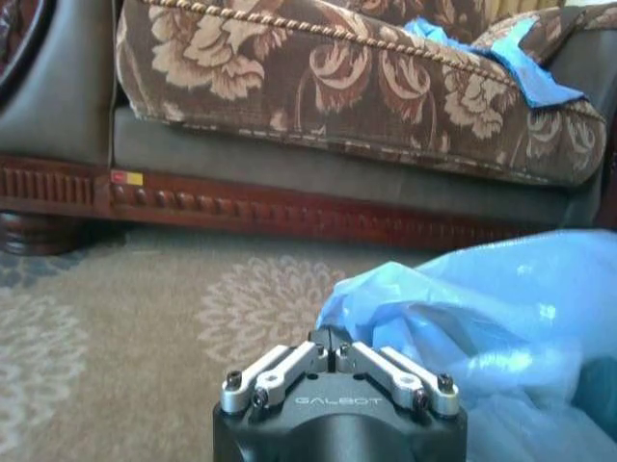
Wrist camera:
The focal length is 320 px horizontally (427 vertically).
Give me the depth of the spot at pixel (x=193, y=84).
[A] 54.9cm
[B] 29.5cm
[A] 54.9cm
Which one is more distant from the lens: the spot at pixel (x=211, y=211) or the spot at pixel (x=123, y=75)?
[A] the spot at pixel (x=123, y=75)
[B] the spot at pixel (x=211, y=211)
[B] the spot at pixel (x=211, y=211)
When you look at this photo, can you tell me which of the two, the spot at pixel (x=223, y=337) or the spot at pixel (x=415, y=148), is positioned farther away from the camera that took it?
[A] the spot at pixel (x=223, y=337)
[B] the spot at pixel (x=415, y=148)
[B] the spot at pixel (x=415, y=148)
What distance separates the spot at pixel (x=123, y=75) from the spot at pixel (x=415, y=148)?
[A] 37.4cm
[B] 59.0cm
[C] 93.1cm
[B] 59.0cm
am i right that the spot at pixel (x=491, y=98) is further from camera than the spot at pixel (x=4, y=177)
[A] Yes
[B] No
[A] Yes
